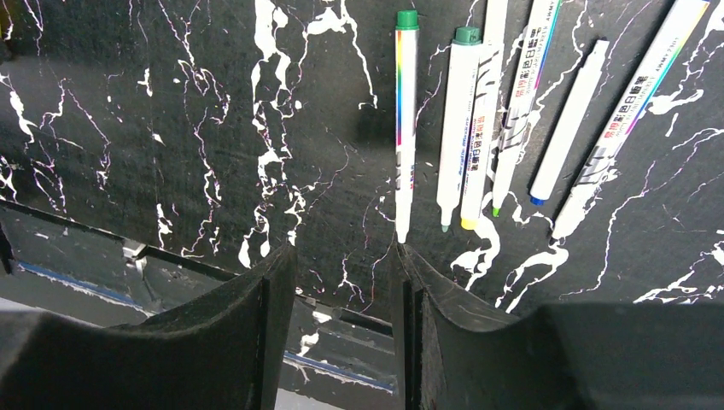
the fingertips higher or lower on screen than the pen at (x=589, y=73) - Lower.
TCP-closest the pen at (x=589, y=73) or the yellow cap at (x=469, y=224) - The yellow cap.
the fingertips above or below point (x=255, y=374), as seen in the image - Above.
